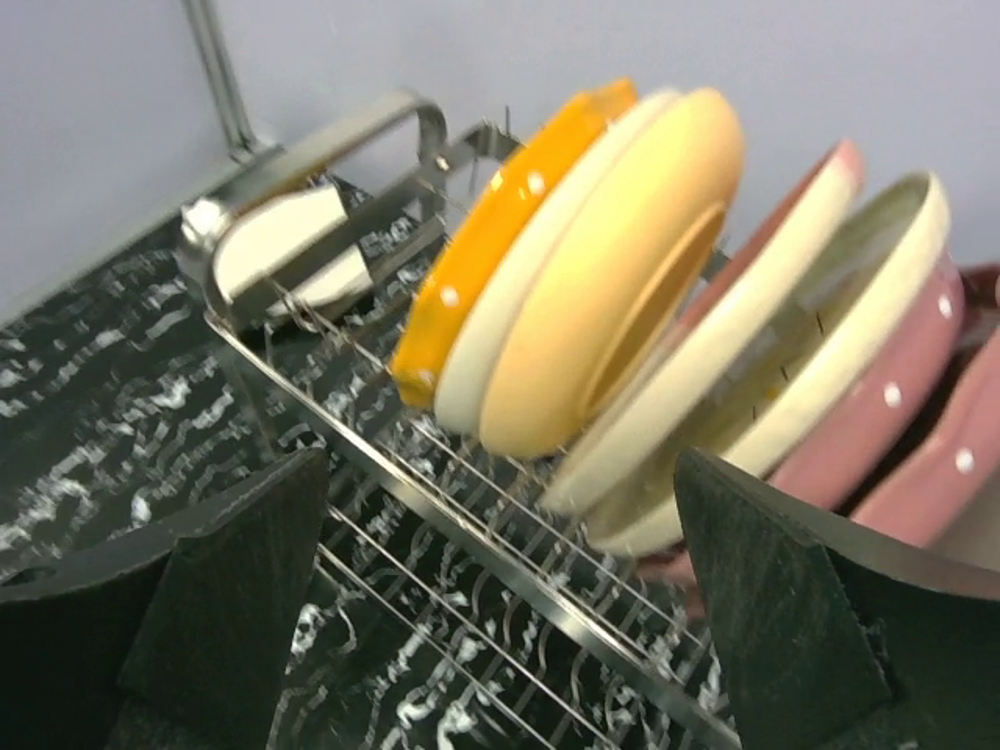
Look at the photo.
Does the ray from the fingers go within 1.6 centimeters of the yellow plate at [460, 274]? no
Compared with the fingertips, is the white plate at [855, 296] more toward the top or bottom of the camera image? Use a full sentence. The white plate at [855, 296] is nearer the top of the camera image than the fingertips.
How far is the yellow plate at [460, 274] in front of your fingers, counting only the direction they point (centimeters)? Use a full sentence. In the gripper's forward direction, the gap from the tips to the yellow plate at [460, 274] measures 10.3 centimeters.
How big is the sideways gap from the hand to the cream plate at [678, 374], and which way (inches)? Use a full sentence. The horizontal offset in the image from the tool tip to the cream plate at [678, 374] is 2.2 inches to the right.
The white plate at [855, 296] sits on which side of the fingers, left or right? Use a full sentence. Compared with the jaws, the white plate at [855, 296] is off to the right.
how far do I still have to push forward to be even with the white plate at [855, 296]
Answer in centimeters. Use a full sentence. The forward distance from the fingertips along the gripper's pointing direction to the white plate at [855, 296] is 6.4 centimeters.
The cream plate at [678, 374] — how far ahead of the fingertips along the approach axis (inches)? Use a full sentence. The forward distance from the fingertips along the gripper's pointing direction to the cream plate at [678, 374] is 1.8 inches.
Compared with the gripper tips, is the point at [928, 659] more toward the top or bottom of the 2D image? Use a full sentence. The point at [928, 659] is closer to the bottom edge than the gripper tips.
